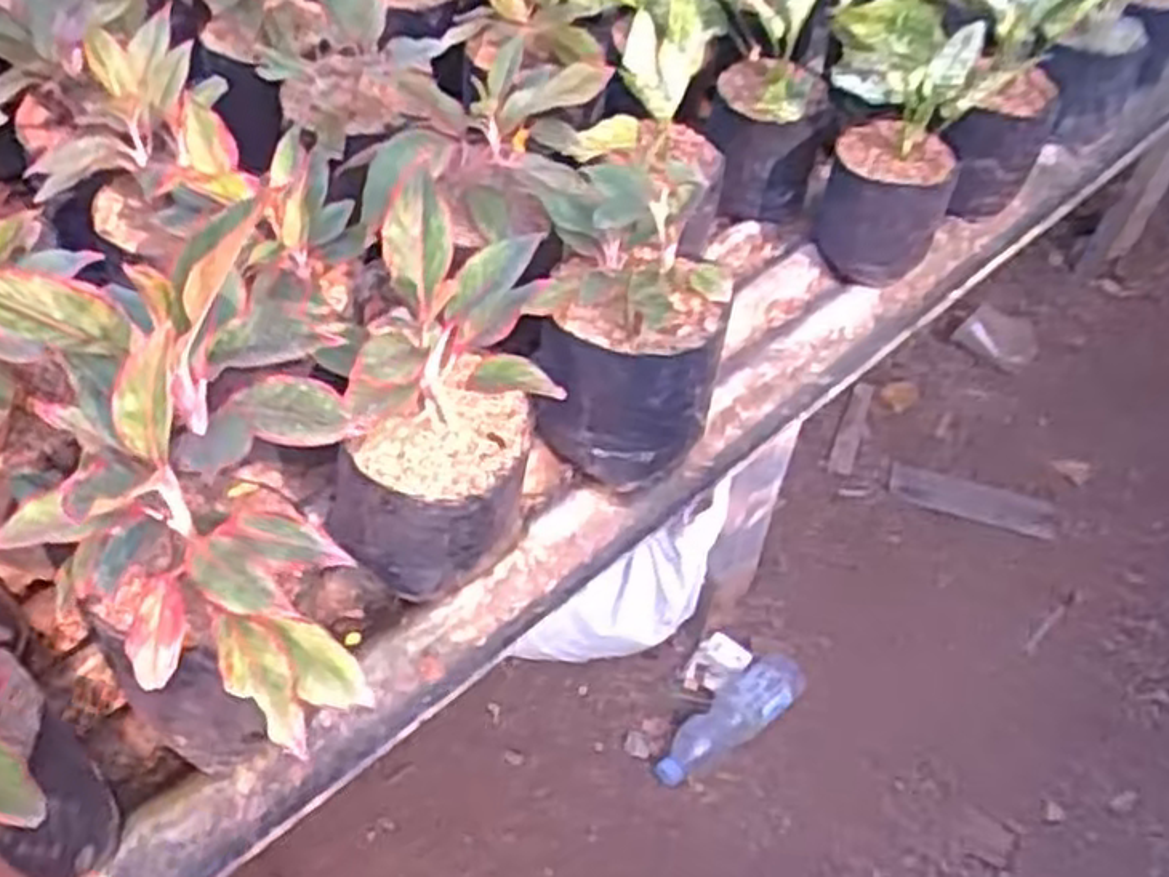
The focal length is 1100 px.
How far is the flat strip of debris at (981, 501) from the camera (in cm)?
150.6
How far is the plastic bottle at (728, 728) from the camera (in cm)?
136.5
